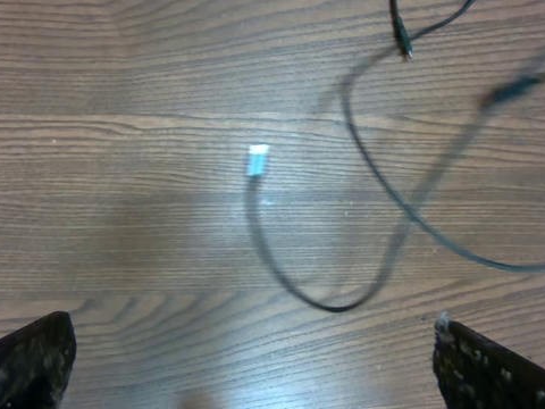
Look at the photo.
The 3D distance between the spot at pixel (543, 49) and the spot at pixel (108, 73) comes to 43.1 cm.
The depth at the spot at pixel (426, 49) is 36.6 cm.
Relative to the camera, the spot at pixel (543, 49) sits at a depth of 38.6 cm.
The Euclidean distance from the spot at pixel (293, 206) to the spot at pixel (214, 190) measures 7.5 cm.
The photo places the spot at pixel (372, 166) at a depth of 35.8 cm.
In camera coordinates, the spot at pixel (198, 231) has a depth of 33.4 cm.
